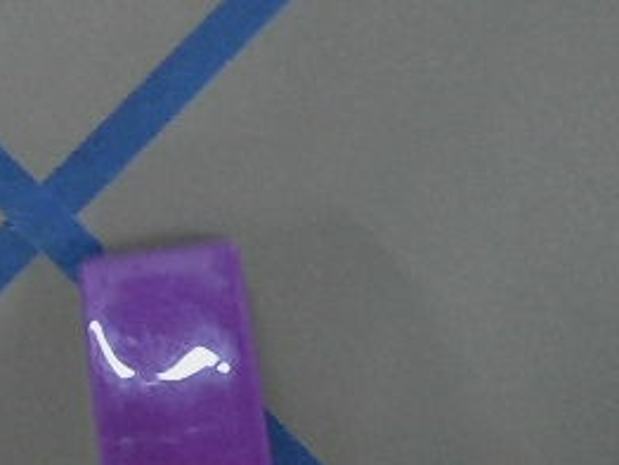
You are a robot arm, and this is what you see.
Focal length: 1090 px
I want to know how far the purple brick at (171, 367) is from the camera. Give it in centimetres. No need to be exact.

20

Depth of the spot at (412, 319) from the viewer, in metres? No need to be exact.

0.23

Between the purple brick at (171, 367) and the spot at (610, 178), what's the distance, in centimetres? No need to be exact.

10

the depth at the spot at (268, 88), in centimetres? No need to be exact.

23

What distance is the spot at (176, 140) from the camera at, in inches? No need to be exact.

9

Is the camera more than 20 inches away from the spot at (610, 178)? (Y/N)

N

